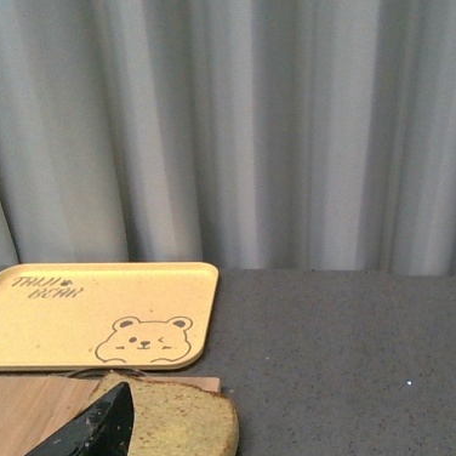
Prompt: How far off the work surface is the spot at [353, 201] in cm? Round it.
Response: roughly 11 cm

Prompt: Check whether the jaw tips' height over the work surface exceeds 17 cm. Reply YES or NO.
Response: YES

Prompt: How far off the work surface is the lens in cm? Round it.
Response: roughly 34 cm

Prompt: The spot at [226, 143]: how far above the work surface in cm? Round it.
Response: roughly 18 cm

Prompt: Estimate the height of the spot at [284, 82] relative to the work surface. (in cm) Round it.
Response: roughly 26 cm

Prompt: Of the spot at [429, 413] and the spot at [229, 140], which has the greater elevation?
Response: the spot at [229, 140]

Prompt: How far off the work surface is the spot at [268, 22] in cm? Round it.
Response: roughly 33 cm

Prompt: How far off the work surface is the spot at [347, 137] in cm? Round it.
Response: roughly 19 cm

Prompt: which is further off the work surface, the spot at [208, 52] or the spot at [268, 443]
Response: the spot at [208, 52]

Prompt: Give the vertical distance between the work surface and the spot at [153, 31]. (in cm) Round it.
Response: roughly 32 cm

